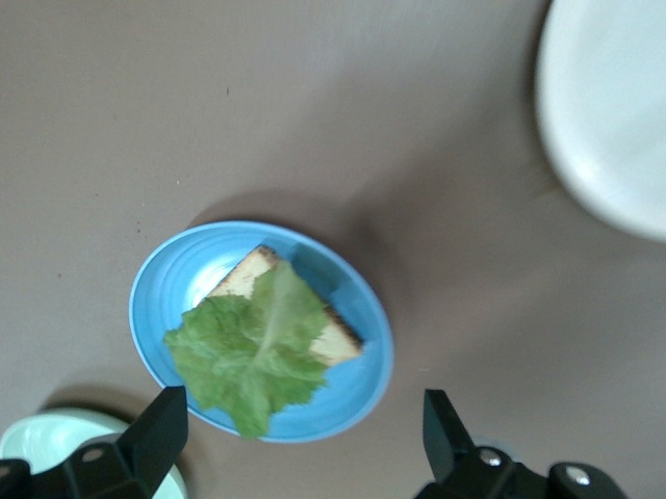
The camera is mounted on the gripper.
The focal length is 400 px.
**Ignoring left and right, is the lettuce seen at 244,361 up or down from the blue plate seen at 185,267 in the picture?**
down

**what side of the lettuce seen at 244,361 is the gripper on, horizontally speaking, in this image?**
right

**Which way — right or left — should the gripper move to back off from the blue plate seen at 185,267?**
right

